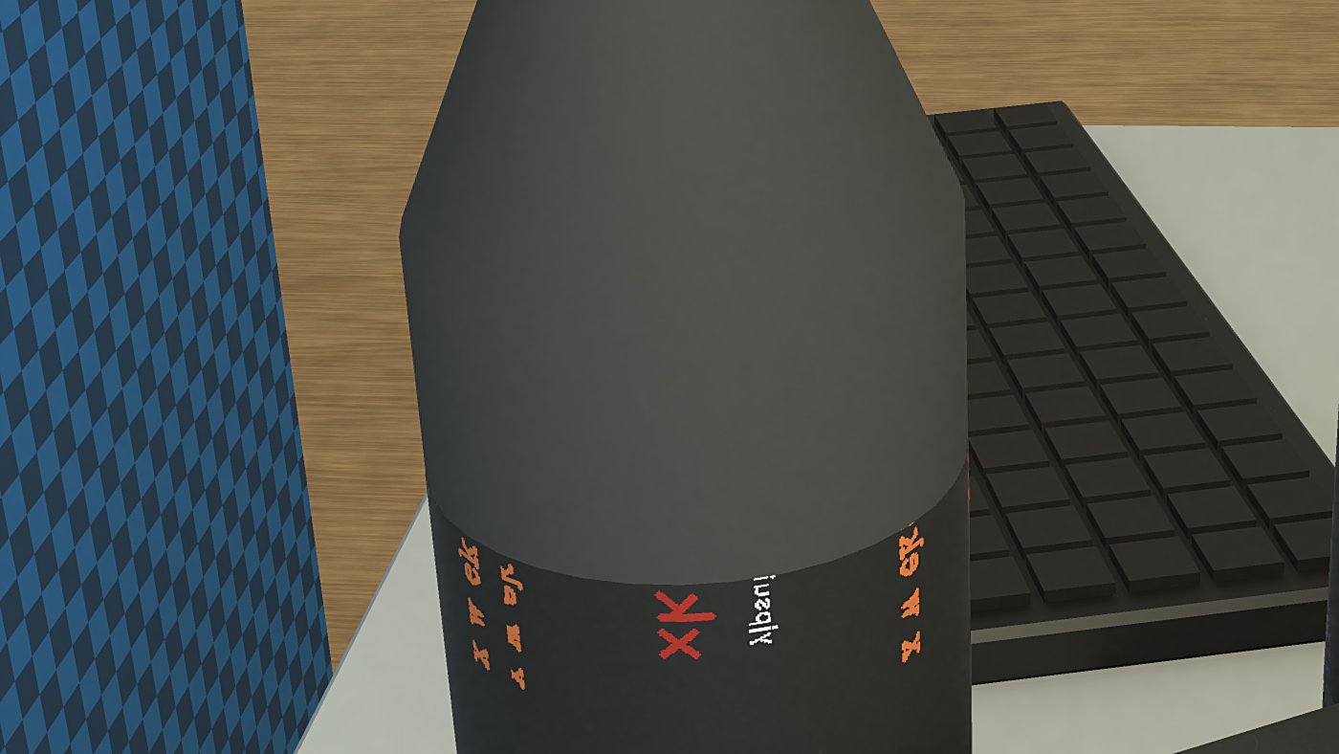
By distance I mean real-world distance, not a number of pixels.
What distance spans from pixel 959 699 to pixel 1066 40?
2939 mm

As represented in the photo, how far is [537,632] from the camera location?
0.362 m

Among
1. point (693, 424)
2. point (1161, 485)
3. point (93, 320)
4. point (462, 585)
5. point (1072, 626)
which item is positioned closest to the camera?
point (693, 424)

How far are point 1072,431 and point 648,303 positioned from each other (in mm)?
342

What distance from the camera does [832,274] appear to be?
0.339 m

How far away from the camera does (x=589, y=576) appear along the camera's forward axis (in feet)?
1.161

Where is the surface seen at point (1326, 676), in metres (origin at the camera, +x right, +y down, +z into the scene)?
(0.122, 0.056, 0.511)

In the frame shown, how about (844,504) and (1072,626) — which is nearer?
(844,504)

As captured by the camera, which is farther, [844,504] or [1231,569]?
[1231,569]

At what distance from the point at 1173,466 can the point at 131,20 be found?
36.0 centimetres

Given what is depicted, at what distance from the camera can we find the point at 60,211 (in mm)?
780

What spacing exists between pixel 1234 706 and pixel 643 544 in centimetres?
26.9

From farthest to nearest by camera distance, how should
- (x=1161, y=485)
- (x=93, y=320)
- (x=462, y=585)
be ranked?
1. (x=93, y=320)
2. (x=1161, y=485)
3. (x=462, y=585)

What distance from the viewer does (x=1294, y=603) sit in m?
0.596

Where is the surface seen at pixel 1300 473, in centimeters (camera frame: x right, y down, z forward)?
(14.7, 2.2, 63.8)

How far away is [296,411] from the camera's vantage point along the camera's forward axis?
99.4 cm

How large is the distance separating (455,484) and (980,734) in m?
0.243

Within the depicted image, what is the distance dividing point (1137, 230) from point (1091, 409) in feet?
0.378

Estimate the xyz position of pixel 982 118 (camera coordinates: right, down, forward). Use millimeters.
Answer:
(97, -80, 846)

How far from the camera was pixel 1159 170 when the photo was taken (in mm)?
844

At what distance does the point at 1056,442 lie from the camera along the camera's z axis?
25.87 inches

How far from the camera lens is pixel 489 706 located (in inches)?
14.85
